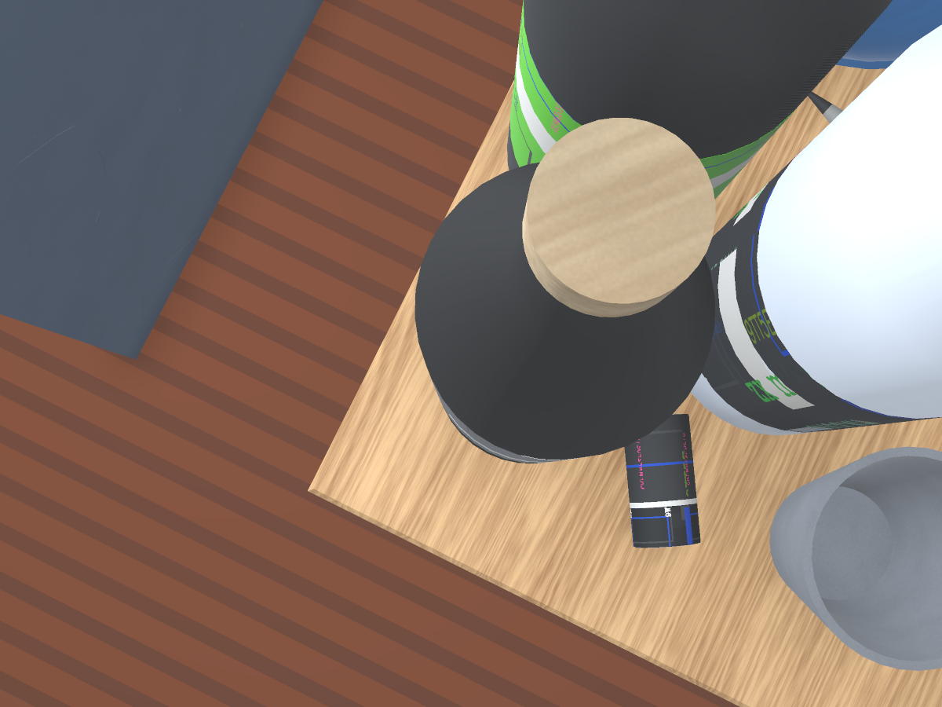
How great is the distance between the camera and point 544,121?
0.372 meters

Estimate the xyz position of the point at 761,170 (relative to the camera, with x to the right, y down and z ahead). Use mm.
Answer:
(119, -75, 501)

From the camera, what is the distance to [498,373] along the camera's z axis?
278mm

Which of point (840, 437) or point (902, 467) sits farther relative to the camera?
point (840, 437)

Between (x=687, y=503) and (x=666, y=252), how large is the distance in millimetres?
286

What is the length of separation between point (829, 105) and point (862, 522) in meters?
0.167

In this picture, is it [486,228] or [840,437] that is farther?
[840,437]

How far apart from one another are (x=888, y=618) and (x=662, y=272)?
30.2 cm

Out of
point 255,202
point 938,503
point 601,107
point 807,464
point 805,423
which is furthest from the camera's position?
point 255,202

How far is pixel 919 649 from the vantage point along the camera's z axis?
1.336 ft

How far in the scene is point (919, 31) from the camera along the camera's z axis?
0.489m

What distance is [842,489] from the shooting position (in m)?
0.484

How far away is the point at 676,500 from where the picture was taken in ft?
1.516

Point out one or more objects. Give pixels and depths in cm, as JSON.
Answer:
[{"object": "bottle", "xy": [572, 295], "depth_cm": 19.7}]

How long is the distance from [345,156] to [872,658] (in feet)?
2.896

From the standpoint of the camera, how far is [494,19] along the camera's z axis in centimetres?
120.2

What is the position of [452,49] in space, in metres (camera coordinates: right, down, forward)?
(-0.018, -0.300, 1.199)

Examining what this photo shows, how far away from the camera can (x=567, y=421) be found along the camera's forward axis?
0.936 feet
